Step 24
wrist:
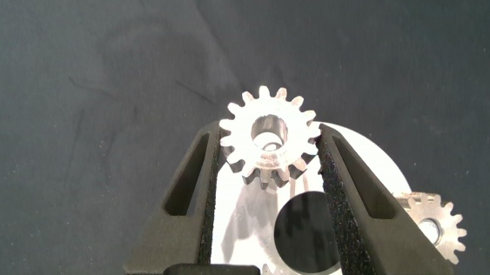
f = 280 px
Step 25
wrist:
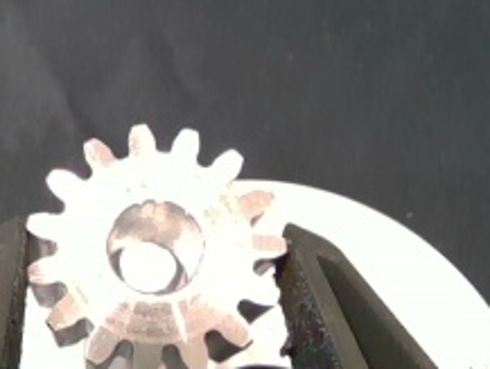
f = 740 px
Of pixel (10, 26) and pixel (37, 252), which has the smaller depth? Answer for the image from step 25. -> Pixel (37, 252).
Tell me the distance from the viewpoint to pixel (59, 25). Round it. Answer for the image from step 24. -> Approximately 0.19m.
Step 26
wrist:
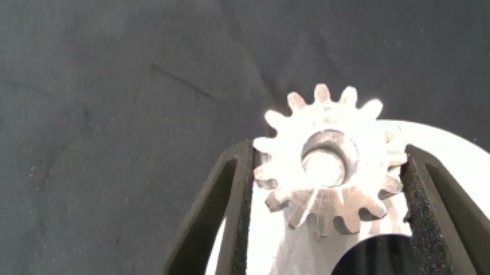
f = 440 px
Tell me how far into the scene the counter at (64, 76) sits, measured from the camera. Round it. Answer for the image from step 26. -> Approximately 0.18m.
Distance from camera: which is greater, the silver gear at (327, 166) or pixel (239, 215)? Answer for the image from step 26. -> The silver gear at (327, 166).
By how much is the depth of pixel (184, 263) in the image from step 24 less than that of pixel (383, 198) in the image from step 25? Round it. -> 0.14m.
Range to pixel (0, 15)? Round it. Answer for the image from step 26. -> Approximately 0.19m.
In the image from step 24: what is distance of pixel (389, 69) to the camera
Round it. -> Approximately 0.21m.
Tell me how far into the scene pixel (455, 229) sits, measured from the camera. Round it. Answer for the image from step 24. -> Approximately 0.15m.
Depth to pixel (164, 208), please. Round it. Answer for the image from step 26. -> Approximately 0.17m.
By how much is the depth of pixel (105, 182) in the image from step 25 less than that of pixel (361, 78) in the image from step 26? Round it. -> 0.07m.
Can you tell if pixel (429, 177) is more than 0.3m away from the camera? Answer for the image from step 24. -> No.
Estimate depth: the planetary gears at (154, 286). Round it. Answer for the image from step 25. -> Approximately 0.12m.
